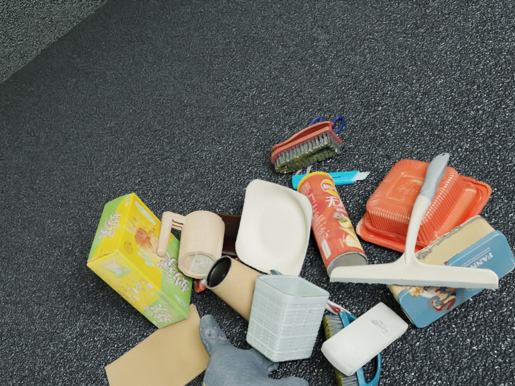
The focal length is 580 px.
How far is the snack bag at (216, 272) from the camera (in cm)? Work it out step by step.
Opposite edges: (196, 293), (235, 257)
Actual span parallel to the image plane ≈ 10.0 cm
Span in the image = √((235 − 196)² + (293 − 257)²) = 53 px
Distance from the camera = focal length × actual span ÷ span in the image = 580 × 10.0 ÷ 53 = 109.4 cm
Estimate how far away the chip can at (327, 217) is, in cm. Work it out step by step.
Opposite edges: (312, 172), (347, 265)
Actual span parallel to the image plane ≈ 17.3 cm
Span in the image = √((347 − 312)² + (265 − 172)²) = 99 px
Distance from the camera = focal length × actual span ÷ span in the image = 580 × 17.3 ÷ 99 = 101.4 cm
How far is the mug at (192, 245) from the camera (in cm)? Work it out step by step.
Opposite edges: (197, 210), (197, 278)
Actual span parallel to the image plane ≈ 12.9 cm
Span in the image = 278 − 210 = 68 px
Distance from the camera = focal length × actual span ÷ span in the image = 580 × 12.9 ÷ 68 = 110.0 cm
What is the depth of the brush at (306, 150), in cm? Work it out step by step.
Opposite edges: (270, 160), (337, 134)
Actual span parallel to the image plane ≈ 14.4 cm
Span in the image = √((337 − 270)² + (160 − 134)²) = 72 px
Distance from the camera = focal length × actual span ÷ span in the image = 580 × 14.4 ÷ 72 = 116.0 cm
